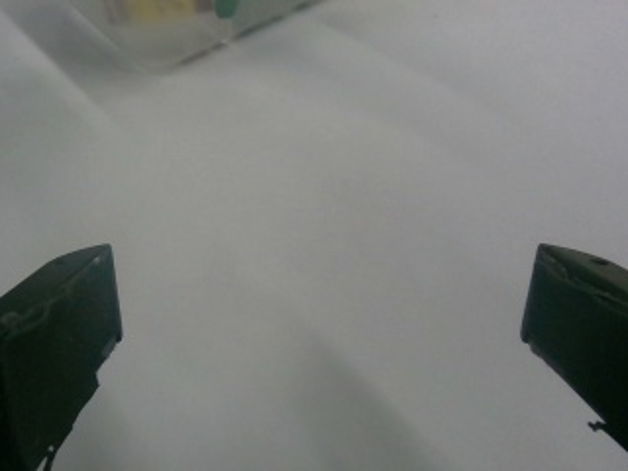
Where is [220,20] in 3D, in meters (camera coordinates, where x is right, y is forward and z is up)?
(-0.056, 0.252, 0.129)

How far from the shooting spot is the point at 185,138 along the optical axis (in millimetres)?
222

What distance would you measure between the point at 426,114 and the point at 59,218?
7.78 inches

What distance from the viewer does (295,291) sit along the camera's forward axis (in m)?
0.177

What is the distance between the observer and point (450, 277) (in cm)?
18.5

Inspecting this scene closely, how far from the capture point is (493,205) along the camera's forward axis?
208 millimetres

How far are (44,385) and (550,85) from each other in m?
0.295

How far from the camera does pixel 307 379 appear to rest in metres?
0.157

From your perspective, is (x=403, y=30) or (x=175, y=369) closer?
(x=175, y=369)

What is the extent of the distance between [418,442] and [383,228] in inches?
3.50

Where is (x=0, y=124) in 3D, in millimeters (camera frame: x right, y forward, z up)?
(-171, 220, 61)

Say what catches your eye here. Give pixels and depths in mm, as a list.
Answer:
- container (161, 24): 225 mm

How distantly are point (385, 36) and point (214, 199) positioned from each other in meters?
0.171

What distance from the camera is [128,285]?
17.3cm

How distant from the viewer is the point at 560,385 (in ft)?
0.527

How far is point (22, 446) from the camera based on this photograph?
0.057m

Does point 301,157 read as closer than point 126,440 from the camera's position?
No

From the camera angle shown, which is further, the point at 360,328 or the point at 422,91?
the point at 422,91
